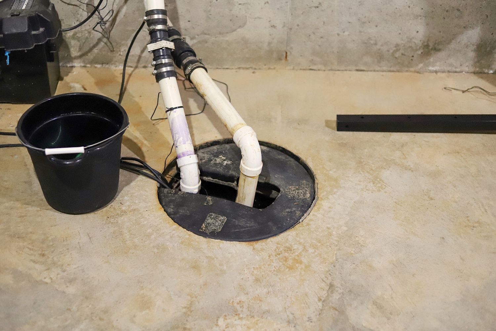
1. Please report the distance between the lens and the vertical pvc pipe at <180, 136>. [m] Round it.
1.6m
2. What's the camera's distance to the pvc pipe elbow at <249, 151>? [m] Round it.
1.6m
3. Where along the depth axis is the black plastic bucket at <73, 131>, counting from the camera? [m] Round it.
1.6m
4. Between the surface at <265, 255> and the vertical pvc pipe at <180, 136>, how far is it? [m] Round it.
0.4m
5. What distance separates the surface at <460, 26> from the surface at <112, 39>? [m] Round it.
1.3m
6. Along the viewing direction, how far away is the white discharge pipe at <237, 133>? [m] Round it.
1.6m
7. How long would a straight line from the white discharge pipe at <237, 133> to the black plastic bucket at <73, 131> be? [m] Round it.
0.5m
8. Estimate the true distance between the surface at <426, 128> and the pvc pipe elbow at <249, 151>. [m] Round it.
0.7m
